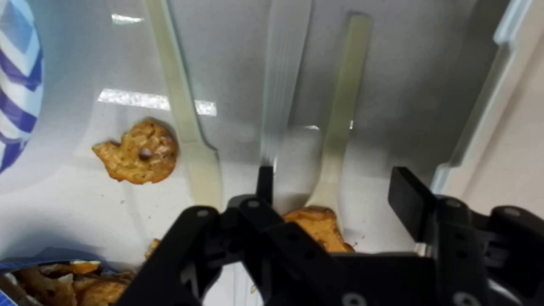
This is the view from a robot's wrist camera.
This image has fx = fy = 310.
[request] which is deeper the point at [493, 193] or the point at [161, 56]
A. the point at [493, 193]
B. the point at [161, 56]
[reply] A.
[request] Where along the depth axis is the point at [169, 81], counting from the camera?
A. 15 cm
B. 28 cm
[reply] A.
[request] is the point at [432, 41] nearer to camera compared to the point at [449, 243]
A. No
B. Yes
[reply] A.
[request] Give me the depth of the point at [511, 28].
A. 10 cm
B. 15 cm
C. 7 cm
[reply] B.
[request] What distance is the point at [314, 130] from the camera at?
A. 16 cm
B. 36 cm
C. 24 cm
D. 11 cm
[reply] A.
